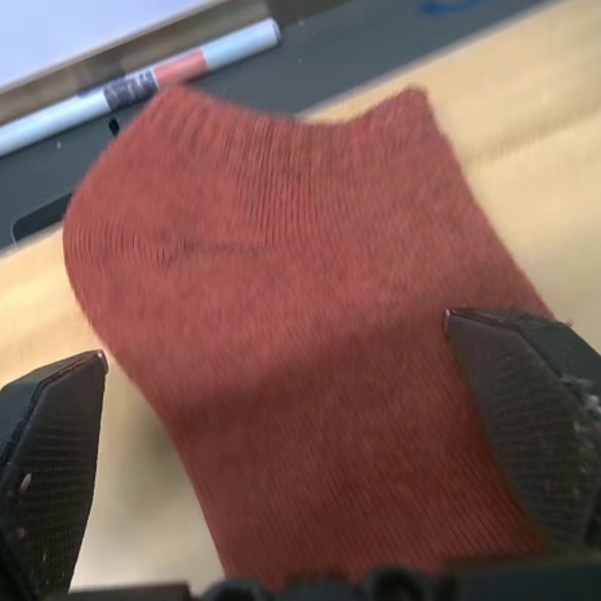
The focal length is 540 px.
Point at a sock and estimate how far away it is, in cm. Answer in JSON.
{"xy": [267, 264], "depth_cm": 11.7}
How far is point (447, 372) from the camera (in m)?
0.10
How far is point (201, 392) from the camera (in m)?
0.11
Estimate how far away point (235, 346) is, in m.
0.11
